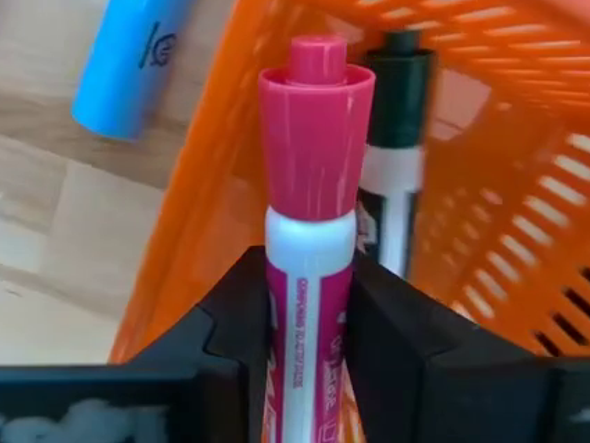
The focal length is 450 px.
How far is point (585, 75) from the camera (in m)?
0.10
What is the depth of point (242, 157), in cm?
13.5
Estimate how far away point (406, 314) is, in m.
0.07
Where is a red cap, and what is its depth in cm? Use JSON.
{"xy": [317, 92], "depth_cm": 6.7}
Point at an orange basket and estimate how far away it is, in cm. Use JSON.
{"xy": [564, 250], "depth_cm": 12.7}
